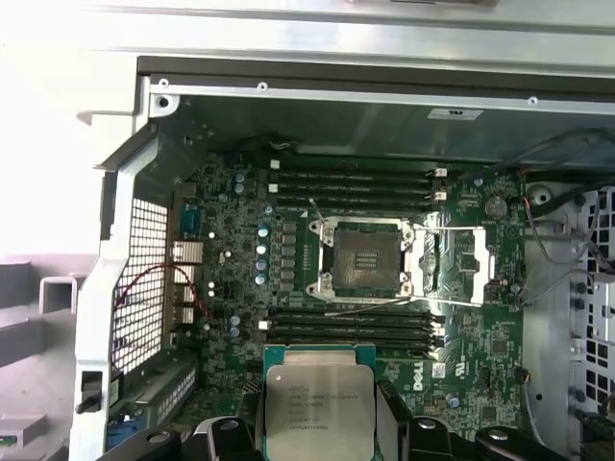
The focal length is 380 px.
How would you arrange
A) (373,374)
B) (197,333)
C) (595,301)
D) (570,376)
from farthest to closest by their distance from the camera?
1. (570,376)
2. (197,333)
3. (595,301)
4. (373,374)

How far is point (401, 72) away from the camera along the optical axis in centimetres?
19.0

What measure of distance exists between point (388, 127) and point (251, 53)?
0.18 metres

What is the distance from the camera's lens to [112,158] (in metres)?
0.20

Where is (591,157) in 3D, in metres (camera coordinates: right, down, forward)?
(0.230, -0.063, 0.305)

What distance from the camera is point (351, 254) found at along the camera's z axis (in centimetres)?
33.4

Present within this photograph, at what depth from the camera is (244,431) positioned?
102 mm

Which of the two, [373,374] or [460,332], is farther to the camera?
[460,332]

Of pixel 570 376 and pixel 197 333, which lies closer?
pixel 197 333

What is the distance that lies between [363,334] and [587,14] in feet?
1.24

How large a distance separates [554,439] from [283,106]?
0.38 metres

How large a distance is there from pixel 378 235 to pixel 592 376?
229mm

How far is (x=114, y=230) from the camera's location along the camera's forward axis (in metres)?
0.20

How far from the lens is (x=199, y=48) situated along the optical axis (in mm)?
361

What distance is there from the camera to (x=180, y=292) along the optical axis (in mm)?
317

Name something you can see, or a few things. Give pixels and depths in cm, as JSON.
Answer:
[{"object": "cpu", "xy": [317, 410], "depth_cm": 14.3}]

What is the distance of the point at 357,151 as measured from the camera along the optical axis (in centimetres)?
32.5

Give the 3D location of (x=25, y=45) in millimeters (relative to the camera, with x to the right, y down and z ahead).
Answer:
(-142, -95, 189)
